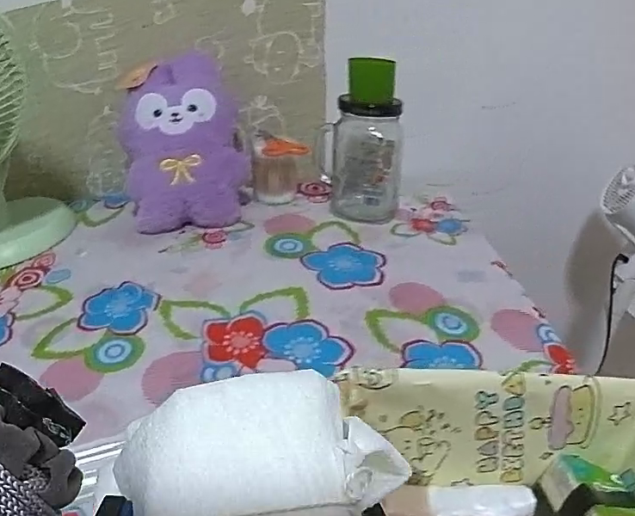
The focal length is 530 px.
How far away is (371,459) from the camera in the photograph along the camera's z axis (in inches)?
4.06

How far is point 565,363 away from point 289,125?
468mm

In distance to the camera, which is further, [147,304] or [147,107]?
[147,107]

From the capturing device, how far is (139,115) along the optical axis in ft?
1.933

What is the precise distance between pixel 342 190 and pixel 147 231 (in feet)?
0.751

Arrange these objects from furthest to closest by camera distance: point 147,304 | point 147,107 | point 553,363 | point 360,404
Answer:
point 147,107
point 147,304
point 553,363
point 360,404

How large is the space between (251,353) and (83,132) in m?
0.446

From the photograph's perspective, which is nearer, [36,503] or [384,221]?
[36,503]

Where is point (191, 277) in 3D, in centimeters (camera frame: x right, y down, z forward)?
(-12.3, 1.8, 51.0)

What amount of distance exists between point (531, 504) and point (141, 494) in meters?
0.235

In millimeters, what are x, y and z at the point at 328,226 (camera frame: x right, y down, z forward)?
(13, -36, 615)

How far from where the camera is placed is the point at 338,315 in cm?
45.9

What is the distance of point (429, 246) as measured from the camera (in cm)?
58.6

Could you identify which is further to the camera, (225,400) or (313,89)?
(313,89)

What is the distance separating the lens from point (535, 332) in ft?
1.491

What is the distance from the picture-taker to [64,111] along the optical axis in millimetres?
646

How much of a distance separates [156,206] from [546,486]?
485 millimetres

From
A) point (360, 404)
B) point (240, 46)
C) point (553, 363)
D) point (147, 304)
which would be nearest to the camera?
point (360, 404)

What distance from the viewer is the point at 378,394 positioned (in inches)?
9.65

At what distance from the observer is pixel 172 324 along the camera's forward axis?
43.3 cm

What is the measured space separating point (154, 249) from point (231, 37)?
0.302m

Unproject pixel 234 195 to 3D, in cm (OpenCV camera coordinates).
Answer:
(-9.4, -7.3, 60.8)

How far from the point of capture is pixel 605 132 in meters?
0.764
